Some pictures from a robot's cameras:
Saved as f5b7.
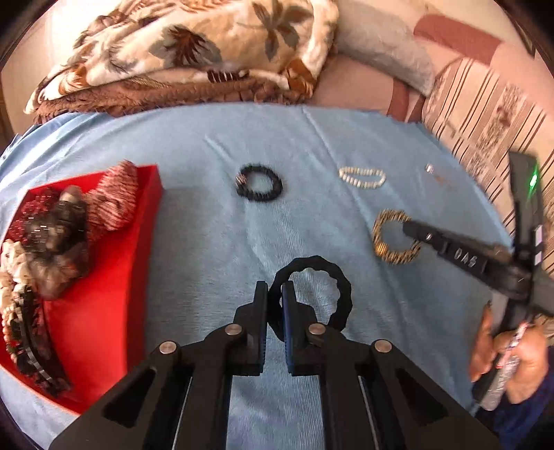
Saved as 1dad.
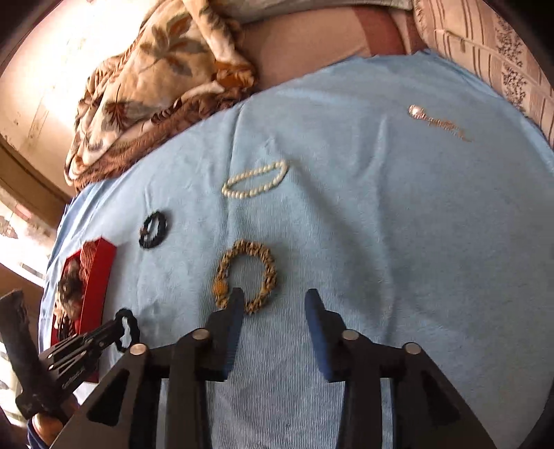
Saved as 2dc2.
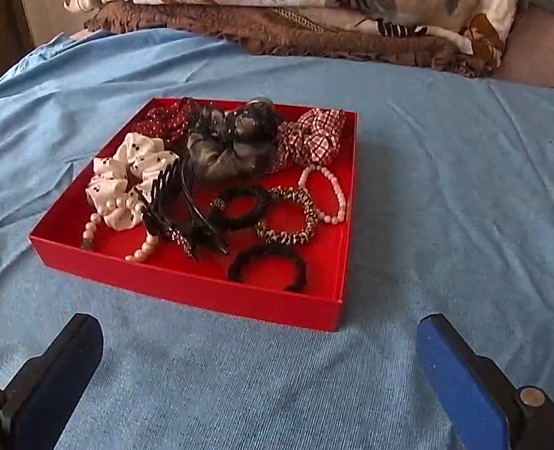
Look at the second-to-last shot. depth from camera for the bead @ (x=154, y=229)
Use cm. Approximately 25.8 centimetres.
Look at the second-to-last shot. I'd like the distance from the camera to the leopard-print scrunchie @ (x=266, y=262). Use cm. The leopard-print scrunchie @ (x=266, y=262) sits about 16.5 centimetres away.
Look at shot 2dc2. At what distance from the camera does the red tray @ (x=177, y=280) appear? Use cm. About 22.5 centimetres from the camera.
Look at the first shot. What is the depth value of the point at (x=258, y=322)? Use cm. Maybe 8.6 centimetres.
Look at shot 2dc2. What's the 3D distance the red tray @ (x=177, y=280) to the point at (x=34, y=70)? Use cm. They're about 61.3 centimetres apart.
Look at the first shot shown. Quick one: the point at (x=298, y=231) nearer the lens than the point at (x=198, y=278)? No
